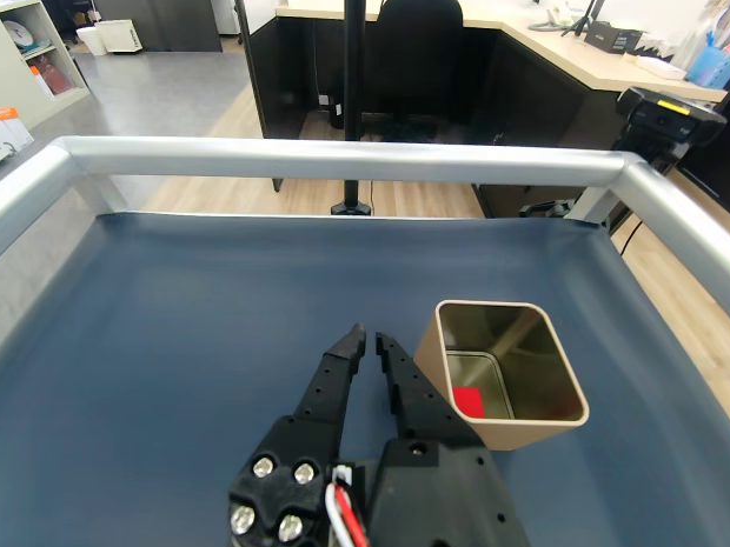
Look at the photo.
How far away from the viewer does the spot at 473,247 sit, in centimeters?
33 cm
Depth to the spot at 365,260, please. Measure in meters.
0.31 m
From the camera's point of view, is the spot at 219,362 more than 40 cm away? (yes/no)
no
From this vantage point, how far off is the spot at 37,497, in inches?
7 in
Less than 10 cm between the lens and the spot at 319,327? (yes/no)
no
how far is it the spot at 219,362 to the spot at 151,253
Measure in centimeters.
16 cm
